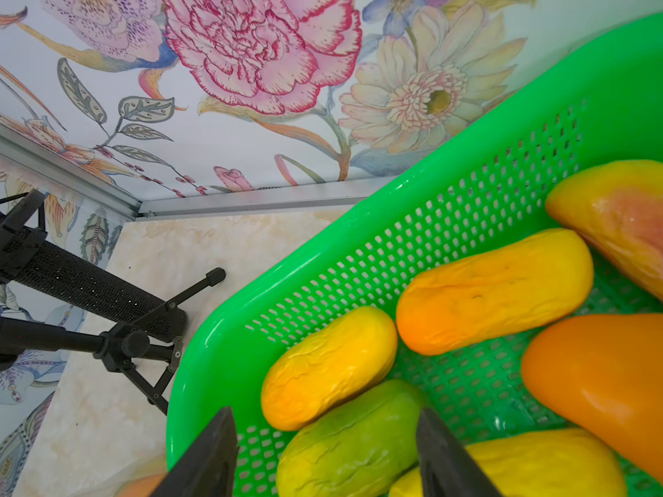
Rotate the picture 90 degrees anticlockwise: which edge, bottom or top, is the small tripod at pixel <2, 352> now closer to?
Bottom

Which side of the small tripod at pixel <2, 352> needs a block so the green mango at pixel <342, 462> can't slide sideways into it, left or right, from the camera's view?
Right

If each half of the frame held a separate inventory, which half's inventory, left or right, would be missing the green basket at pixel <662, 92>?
Left

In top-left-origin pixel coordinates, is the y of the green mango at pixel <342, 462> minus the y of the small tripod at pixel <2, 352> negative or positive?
Positive

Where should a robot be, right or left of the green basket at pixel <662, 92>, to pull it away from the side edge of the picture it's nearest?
Left

